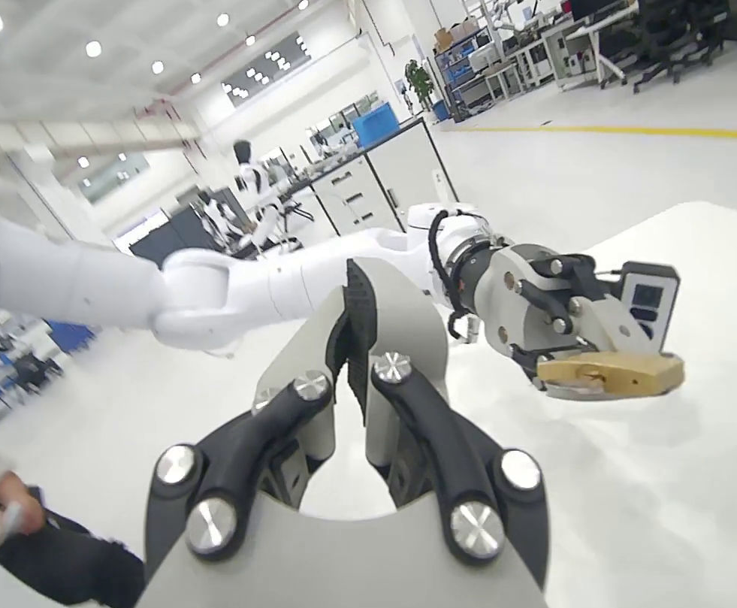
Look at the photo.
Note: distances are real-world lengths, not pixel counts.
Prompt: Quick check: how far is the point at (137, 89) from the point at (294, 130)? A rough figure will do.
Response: 2.59m

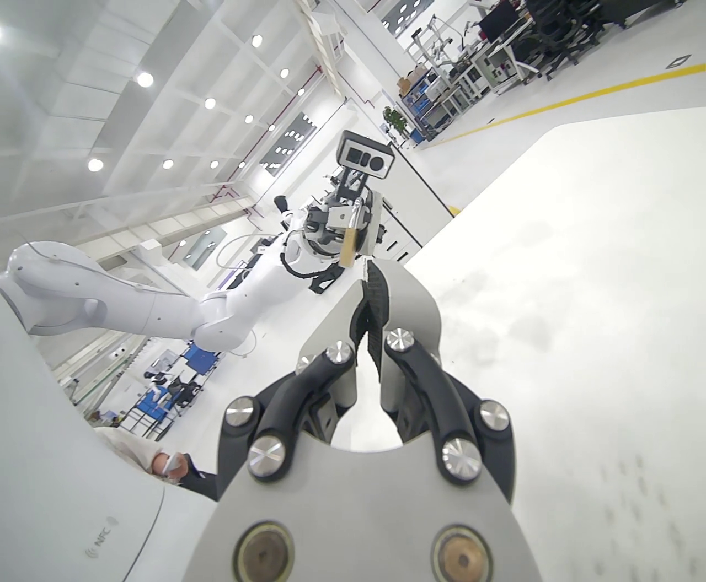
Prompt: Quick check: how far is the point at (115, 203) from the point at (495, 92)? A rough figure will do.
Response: 6.95m

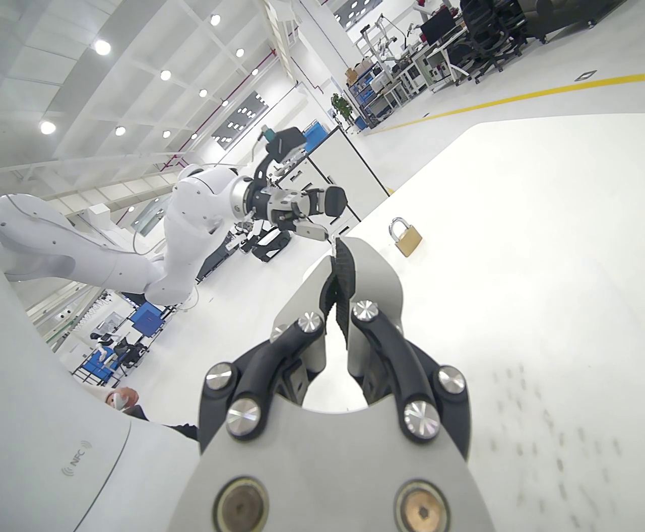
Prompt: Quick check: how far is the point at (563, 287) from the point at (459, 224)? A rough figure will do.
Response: 0.19m

